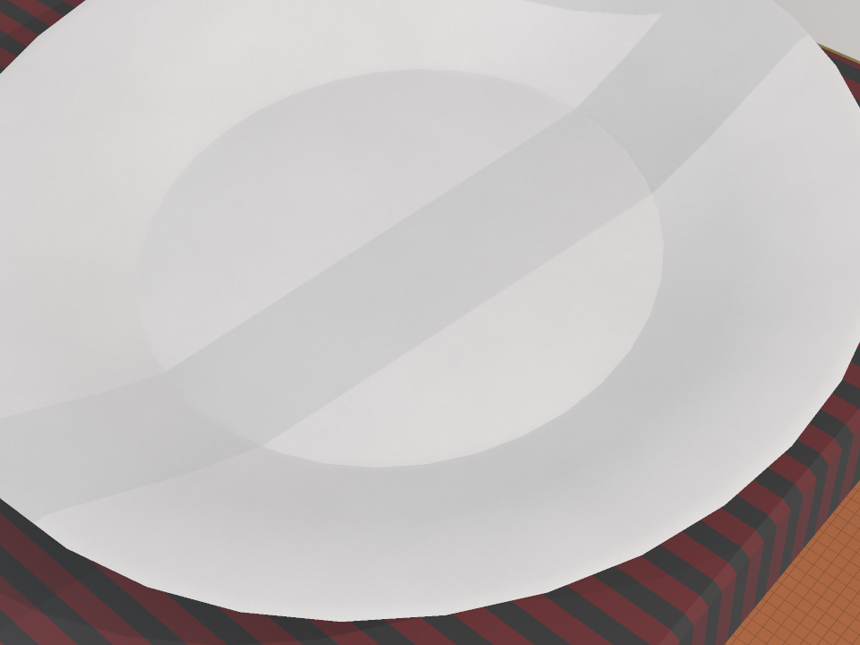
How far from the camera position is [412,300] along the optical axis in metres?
0.321

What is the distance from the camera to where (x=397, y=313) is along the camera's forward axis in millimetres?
319

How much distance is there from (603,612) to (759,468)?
3.9 centimetres

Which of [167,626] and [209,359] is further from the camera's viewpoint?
[209,359]

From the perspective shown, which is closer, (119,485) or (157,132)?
(119,485)

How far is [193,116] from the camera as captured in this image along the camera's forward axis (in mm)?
358

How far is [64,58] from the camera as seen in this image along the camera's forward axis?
354 mm

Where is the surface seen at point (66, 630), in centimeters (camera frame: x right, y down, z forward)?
(-6.7, 5.7, 28.3)

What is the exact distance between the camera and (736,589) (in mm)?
287

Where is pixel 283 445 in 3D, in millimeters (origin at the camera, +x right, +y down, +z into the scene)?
(-29, 24, 300)

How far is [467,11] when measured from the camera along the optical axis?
0.368m

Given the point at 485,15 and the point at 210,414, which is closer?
the point at 210,414

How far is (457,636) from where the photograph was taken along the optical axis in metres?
0.276

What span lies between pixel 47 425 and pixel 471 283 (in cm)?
9.1

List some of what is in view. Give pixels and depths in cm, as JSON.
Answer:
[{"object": "plate", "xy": [413, 288], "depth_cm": 32.3}]

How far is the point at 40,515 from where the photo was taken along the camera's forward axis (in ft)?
0.894

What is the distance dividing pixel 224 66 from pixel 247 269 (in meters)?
0.060

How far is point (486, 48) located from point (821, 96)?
82 mm
